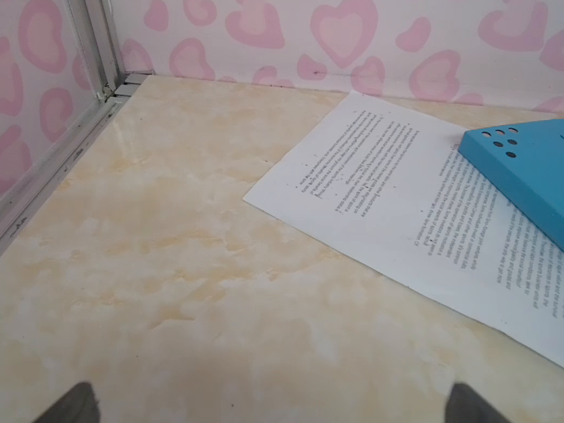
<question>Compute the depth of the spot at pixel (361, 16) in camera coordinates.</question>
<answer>Close to 39.5cm.</answer>
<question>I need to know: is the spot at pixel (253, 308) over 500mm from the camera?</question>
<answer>No</answer>
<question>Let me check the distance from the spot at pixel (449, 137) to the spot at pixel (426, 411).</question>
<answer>About 25.1cm.</answer>
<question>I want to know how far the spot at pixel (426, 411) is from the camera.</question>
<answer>Estimated at 19.2cm.</answer>
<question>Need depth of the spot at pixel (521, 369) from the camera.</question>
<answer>21.0cm from the camera.</answer>
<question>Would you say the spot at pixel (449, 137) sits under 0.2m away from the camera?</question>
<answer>No</answer>
